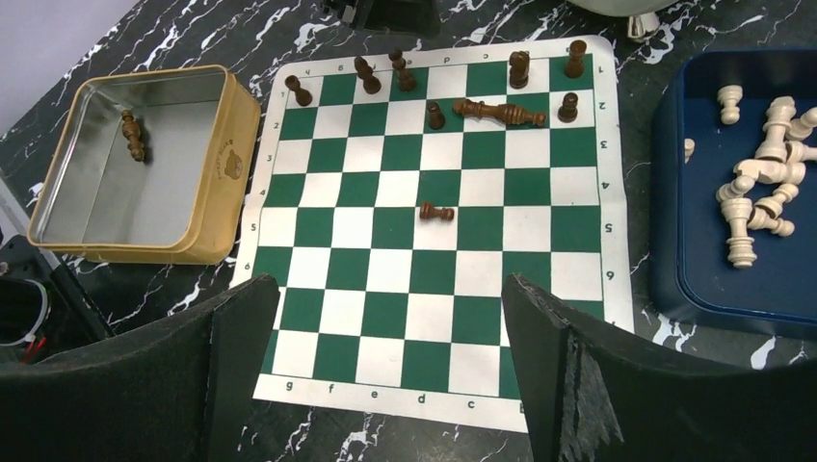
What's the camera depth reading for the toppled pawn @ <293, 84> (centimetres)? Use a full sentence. The toppled pawn @ <293, 84> appears at a camera distance of 39.8cm.
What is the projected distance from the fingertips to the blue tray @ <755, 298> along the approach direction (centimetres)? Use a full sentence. Ignoring sideways offset, the blue tray is ahead of the fingertips along the tool axis by 6.3cm.
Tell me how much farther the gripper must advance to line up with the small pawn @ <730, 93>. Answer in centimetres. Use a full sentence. To be level with the small pawn @ <730, 93>, the gripper must still advance 19.9cm.
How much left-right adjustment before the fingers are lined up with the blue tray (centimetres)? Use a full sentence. I need to move sideways to line up with the blue tray, and the move is 24.7cm right.
